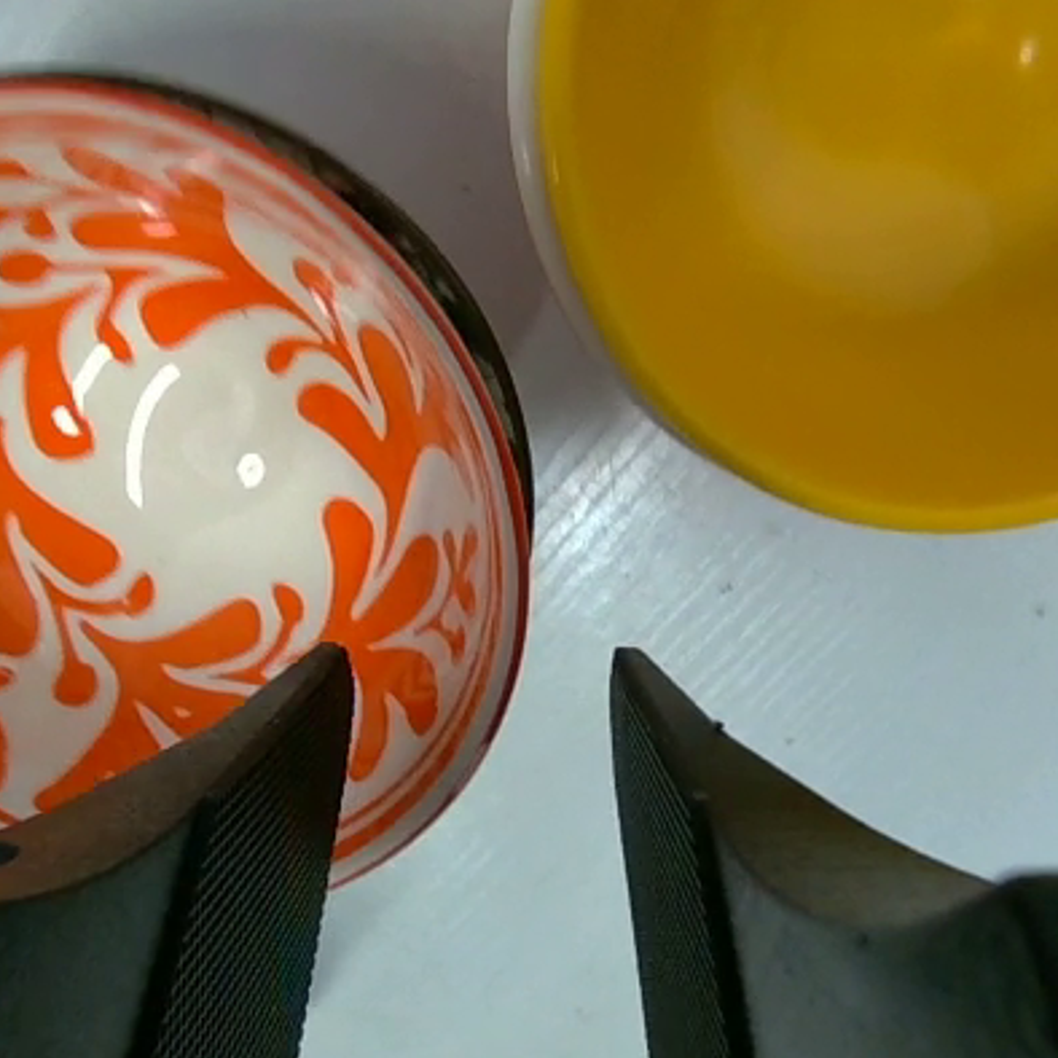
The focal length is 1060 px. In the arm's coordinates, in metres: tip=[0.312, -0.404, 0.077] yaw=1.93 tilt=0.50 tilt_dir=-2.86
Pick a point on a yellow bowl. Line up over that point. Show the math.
Yellow bowl: pixel (957, 200)
Going straight down, the gripper lands at: (478, 666)
Offset right in the image ≈ 0.074 m
Offset up in the image ≈ 0.061 m
Image right, in the arm's axes = (cos(yaw), sin(yaw)) = (cos(1.93), sin(1.93)) = (-0.352, 0.936)
Image up, in the arm's axes = (-sin(yaw), cos(yaw)) = (-0.936, -0.352)
Move = offset right * image right + offset up * image up = 0.074 * (-0.352, 0.936) + 0.061 * (-0.936, -0.352) = (-0.083, 0.048) m
Target = tip + move = (0.312, -0.404) + (-0.083, 0.048) = (0.229, -0.356) m
Length of the move = sqrt((-0.083)^2 + 0.048^2) = 0.096 m
Already lined up (within 0.02 m)? 0.096 >= 0.02, so no
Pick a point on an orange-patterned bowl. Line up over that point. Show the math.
Orange-patterned bowl: pixel (98, 406)
Going straight down, the gripper lands at: (478, 666)
Offset right in the image ≈ -0.061 m
Offset up in the image ≈ 0.028 m
Image right, in the arm's axes = (cos(yaw), sin(yaw)) = (cos(1.93), sin(1.93)) = (-0.352, 0.936)
Image up, in the arm's axes = (-sin(yaw), cos(yaw)) = (-0.936, -0.352)
Move = offset right * image right + offset up * image up = -0.061 * (-0.352, 0.936) + 0.028 * (-0.936, -0.352) = (-0.005, -0.067) m
Target = tip + move = (0.312, -0.404) + (-0.005, -0.067) = (0.307, -0.471) m
Length of the move = sqrt((-0.005)^2 + (-0.067)^2) = 0.067 m
Already lined up (within 0.02 m)? 0.067 >= 0.02, so no
